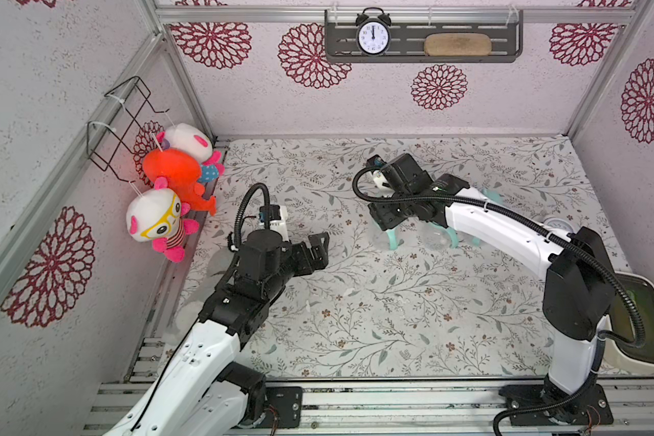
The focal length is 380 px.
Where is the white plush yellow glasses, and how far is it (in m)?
(157, 213), 0.818 m
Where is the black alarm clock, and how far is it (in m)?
(373, 25), 0.909 m
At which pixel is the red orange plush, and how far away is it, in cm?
(182, 176), 91.3 cm
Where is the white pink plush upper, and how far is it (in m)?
(191, 137), 0.952 m
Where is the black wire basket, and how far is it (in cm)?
(107, 134), 76.3 cm
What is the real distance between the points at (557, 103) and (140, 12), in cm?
117.7
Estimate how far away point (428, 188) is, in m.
0.644
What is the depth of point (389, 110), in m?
1.223
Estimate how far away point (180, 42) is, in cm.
101.7
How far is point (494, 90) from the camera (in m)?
1.153
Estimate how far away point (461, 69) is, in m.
1.107
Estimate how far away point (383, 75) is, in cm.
111.3
